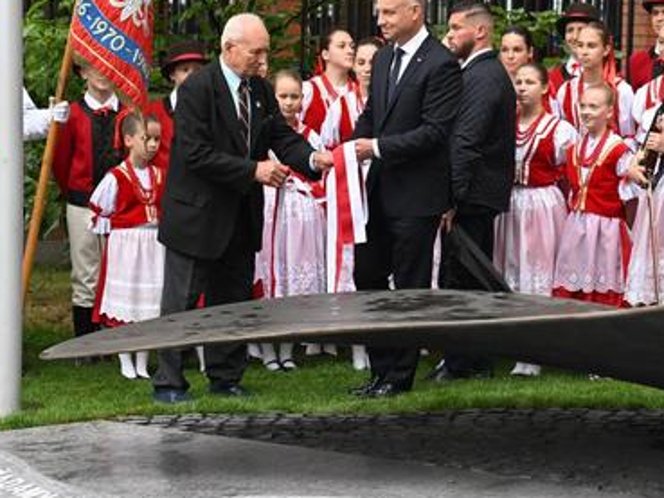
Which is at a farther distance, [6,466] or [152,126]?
[152,126]

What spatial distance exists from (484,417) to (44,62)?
4.32 metres

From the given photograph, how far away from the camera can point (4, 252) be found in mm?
8518

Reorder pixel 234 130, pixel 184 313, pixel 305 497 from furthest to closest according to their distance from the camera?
pixel 234 130
pixel 184 313
pixel 305 497

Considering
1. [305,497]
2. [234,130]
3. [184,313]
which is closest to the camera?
[305,497]

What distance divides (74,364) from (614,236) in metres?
3.01

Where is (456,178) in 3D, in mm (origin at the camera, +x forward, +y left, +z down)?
(9574, -627, -354)

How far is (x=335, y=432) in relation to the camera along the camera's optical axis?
818cm

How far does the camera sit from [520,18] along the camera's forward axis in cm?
1327

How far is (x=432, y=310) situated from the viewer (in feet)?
23.6

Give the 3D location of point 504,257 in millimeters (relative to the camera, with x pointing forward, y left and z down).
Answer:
(10316, -939, 49)

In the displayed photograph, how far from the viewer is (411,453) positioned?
7712 millimetres

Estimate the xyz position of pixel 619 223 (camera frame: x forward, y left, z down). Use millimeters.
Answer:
(10282, -1561, -136)

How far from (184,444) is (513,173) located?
2.94 metres

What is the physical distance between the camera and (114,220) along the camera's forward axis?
10199 mm

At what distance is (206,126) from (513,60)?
8.17 feet

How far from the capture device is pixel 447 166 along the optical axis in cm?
941

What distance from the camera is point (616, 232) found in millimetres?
10283

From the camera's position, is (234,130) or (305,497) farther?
(234,130)

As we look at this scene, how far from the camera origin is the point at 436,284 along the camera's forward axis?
10394mm

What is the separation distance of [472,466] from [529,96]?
136 inches

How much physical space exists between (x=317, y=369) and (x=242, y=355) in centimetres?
102

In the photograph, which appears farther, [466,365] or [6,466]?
[466,365]
